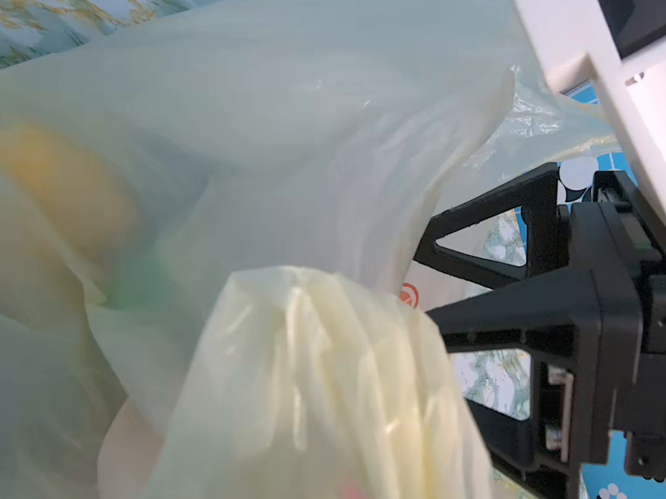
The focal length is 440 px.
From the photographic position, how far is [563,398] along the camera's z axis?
4.18 inches

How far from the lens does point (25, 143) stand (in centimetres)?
26.3

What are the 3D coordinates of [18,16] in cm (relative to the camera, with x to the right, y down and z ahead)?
(-19.1, -13.8, 34.1)

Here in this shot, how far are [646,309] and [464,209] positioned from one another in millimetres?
85

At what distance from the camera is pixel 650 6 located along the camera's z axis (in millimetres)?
94

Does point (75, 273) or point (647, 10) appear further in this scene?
point (75, 273)

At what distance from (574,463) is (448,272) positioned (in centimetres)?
8.9

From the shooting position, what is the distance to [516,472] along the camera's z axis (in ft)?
0.398

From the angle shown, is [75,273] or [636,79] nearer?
[636,79]

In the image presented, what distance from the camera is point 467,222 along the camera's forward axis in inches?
6.80

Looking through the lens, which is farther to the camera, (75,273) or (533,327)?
(75,273)

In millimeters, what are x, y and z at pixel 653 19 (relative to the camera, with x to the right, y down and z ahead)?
(79, -54, 94)

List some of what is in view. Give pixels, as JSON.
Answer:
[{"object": "bag", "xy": [335, 414]}]

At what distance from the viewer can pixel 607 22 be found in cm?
9.9

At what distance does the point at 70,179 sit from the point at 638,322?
270 millimetres

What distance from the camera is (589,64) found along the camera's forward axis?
10.3cm

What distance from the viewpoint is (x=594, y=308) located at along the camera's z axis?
9.0cm
